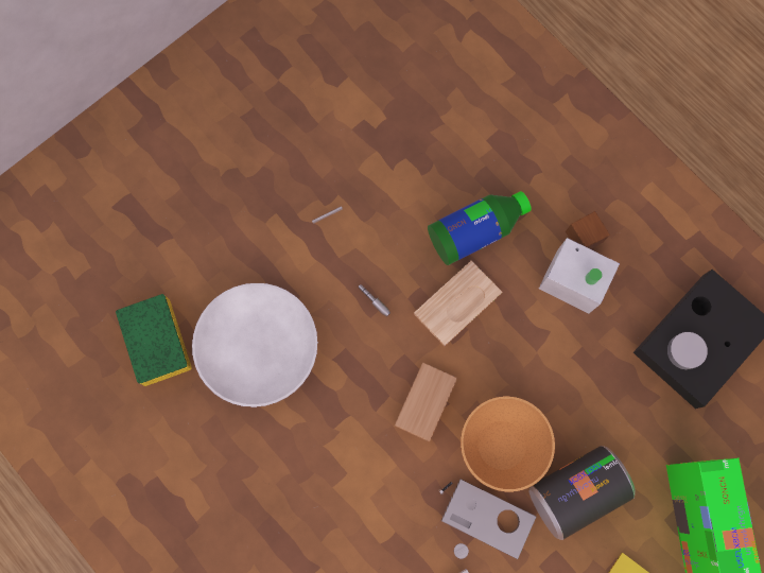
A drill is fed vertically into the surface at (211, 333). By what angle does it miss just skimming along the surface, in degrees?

49°

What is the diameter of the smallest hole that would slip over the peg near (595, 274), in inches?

0.6 inches

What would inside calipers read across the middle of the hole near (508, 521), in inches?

1.1 inches

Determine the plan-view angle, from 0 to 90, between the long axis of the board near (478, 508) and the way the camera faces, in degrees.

66°

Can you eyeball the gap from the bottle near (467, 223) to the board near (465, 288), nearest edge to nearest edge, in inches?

0.4 inches

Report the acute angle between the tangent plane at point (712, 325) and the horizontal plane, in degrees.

0°

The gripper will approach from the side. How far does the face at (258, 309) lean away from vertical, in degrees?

59°

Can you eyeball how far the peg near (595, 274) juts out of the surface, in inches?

0.9 inches

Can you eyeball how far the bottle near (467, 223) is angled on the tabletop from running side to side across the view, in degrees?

28°

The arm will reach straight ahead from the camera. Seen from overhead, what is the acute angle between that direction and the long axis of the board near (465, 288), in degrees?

45°

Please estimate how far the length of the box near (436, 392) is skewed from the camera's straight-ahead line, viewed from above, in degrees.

23°

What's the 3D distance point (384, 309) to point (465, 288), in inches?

4.4 inches

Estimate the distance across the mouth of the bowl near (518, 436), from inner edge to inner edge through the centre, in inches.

4.3 inches

